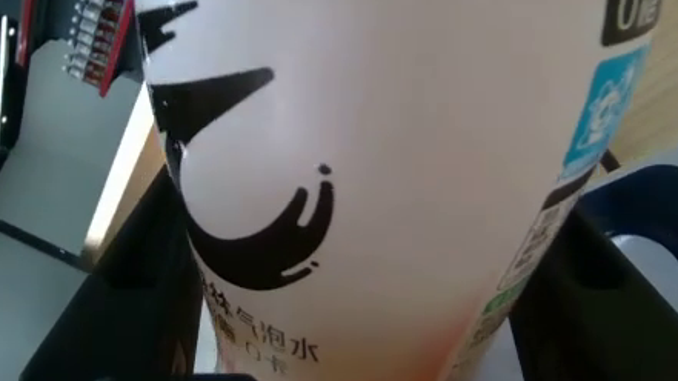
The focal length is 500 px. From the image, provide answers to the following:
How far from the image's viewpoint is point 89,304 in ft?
0.257

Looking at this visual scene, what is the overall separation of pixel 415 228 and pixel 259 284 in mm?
26

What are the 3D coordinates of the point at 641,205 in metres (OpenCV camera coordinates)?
(0.070, 0.003, 0.120)

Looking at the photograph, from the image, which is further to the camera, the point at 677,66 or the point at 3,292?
the point at 3,292

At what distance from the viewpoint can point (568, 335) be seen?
81 mm

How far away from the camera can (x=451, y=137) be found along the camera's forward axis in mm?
60

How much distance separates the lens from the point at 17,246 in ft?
1.715

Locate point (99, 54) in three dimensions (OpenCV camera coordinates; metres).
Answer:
(-1.048, -0.594, 2.123)

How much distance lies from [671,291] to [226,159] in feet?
0.325

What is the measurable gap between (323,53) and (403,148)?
1.5cm

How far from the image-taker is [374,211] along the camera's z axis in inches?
2.54

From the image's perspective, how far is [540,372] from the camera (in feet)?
0.301

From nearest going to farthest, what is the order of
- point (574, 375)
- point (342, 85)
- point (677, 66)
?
point (342, 85)
point (574, 375)
point (677, 66)

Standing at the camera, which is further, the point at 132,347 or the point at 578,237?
the point at 578,237

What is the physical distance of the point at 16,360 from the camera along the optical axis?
2.161ft

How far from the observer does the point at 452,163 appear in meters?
0.061

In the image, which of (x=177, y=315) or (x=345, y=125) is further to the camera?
(x=177, y=315)

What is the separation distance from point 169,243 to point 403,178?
50 mm

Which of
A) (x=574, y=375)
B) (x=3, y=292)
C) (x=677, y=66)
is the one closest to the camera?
(x=574, y=375)

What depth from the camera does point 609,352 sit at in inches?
2.89

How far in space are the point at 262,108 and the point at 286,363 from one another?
45 millimetres

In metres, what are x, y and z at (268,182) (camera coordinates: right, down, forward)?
(-0.009, -0.001, 0.066)
